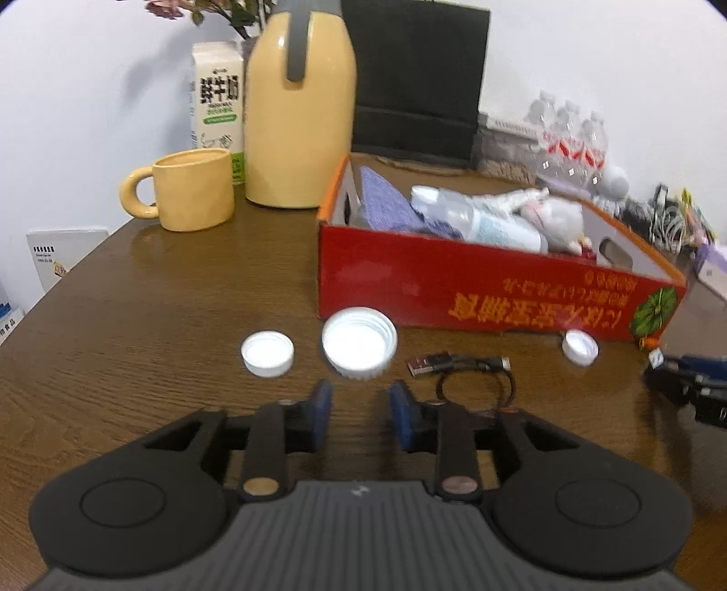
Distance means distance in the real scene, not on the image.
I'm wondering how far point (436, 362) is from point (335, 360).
5.9 cm
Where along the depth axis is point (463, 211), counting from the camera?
21.4 cm
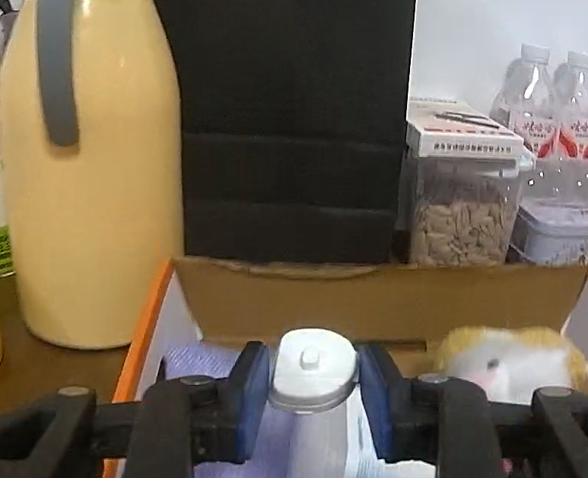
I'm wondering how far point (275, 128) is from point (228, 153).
4.7 cm
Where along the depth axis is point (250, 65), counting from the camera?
46.6 cm
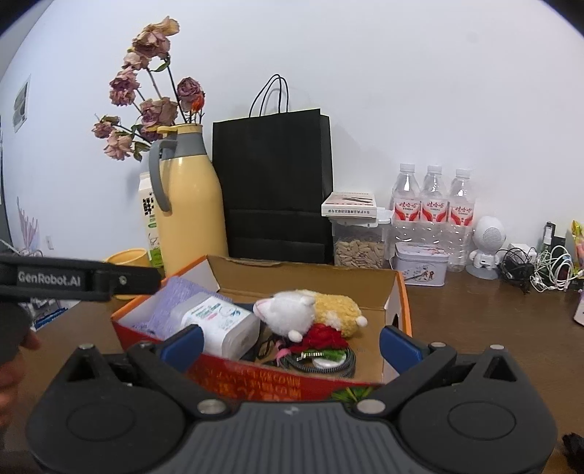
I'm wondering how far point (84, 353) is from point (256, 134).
52.6 cm
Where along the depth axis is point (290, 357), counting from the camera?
28.5 cm
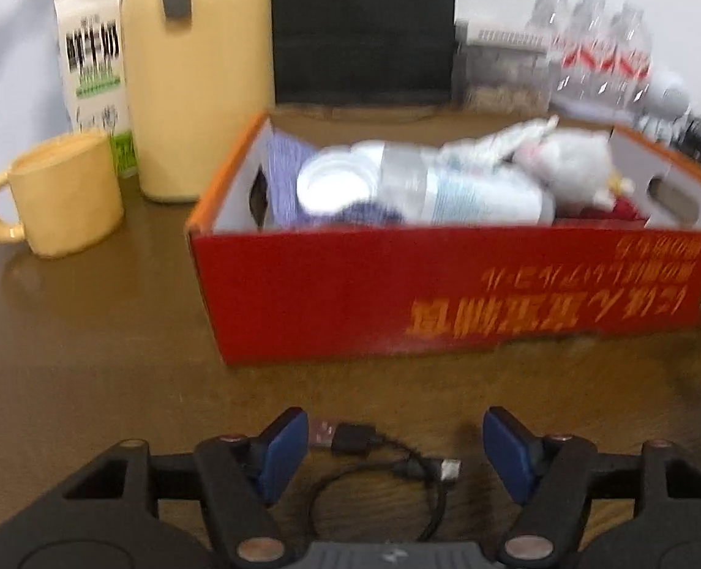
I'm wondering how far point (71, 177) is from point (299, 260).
23.7 cm
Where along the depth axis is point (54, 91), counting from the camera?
53.0 cm
